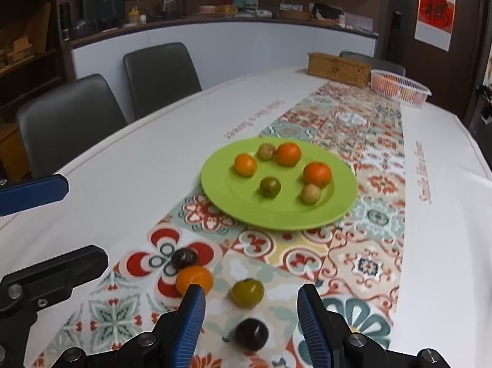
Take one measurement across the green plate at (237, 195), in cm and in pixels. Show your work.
Physical size ≈ 21.4 cm
Edge pixels: (201, 171), (356, 197)
Size in the image = √((356 - 201)² + (197 - 171)²) = 157 px
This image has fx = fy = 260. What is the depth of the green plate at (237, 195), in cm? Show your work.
Distance from the camera = focal length × physical size / size in the image = 260 × 21.4 / 157 = 35.4 cm
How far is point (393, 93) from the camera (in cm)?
79.5
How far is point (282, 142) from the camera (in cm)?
42.7
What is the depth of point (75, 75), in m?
0.701
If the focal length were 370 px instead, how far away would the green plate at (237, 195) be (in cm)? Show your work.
Distance from the camera = focal length × physical size / size in the image = 370 × 21.4 / 157 = 50.4 cm
